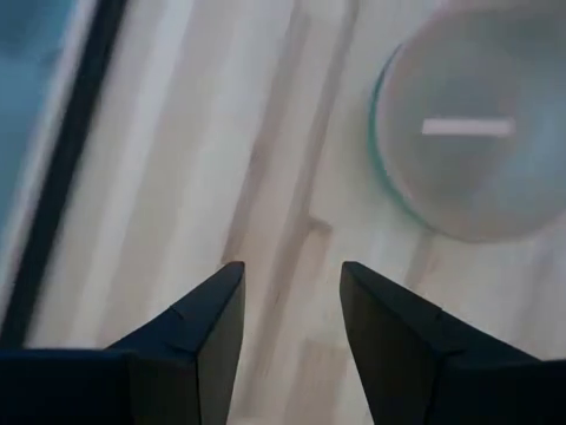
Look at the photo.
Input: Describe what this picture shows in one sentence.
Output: A blurry view from a gripper with two dark fingers shows a pale wood-look surface, a round pale object with a teal edge at the upper right, and a dark strip beside a bluish area at the upper left.
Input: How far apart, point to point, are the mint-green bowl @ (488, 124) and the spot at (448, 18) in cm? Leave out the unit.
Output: 10.0
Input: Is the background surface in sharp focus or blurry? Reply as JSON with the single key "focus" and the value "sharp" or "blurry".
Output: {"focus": "blurry"}
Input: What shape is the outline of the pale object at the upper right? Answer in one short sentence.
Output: Its outline is round.
